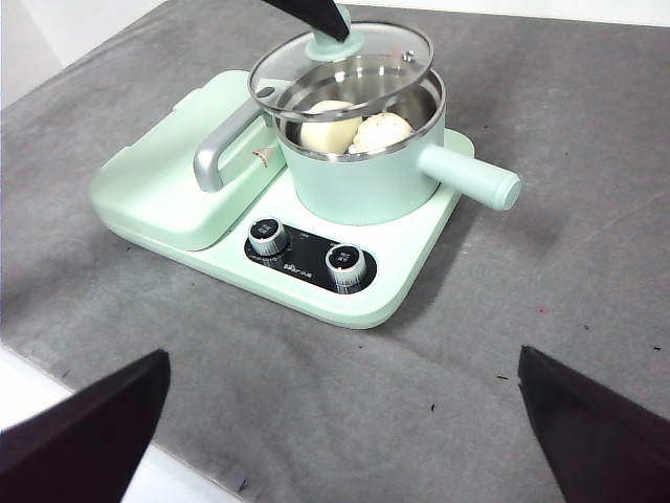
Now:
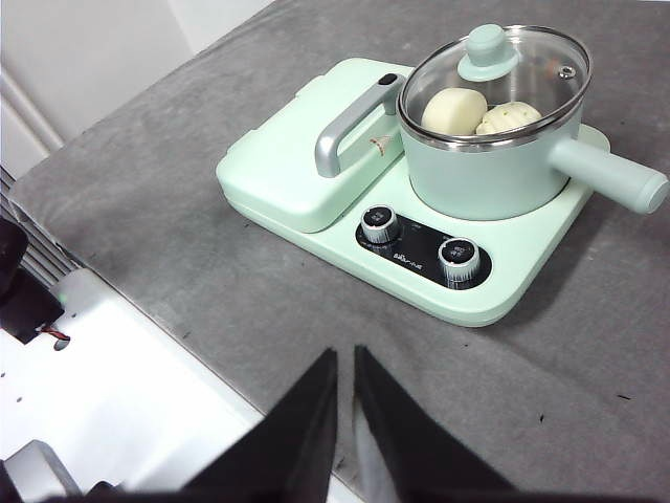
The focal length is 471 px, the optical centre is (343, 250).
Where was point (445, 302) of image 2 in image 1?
[337, 307]
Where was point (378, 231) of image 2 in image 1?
[266, 243]
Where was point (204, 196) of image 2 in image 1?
[79, 220]
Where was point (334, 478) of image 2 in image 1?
[235, 499]
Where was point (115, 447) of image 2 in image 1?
out of view
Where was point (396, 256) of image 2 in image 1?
[286, 266]
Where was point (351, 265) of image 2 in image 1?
[242, 280]
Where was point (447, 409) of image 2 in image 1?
[346, 412]
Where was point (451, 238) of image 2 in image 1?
[337, 244]
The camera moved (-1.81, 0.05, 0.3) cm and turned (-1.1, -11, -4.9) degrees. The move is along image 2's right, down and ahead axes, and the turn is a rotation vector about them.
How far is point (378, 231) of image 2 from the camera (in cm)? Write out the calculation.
Match in image 1: (266, 243)
Lens distortion: small
With the camera's turn undone = (266, 243) rotated by (1.1, 11, 4.9) degrees = (358, 231)
Disparity in x = 358 − 378 = -20 px
Pixels from centre = 358 − 343 = 15 px
Depth = (focal length × move right − pixels from centre × move ahead) ÷ disparity = (471 × (-1.81) − 15 × 0.3) ÷ (-20) = (-852.51 − 4.5) ÷ (-20) = -857.01 ÷ (-20) = 42.9 cm
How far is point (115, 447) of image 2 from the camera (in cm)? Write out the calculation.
Match in image 1: out of view, so can't triangulate
Depth ≈ 42.7 cm
